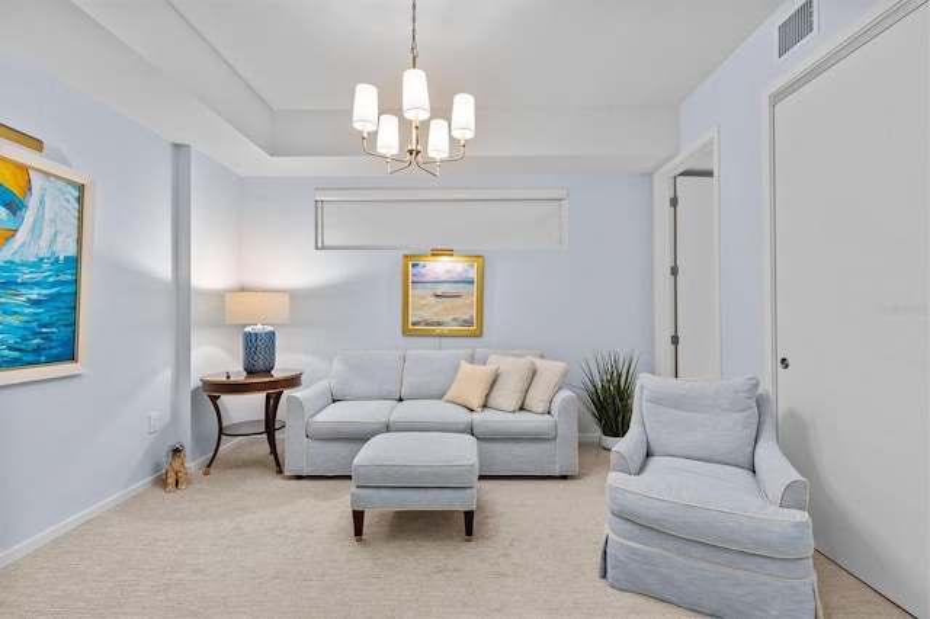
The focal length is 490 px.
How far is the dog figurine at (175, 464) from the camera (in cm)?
321.5
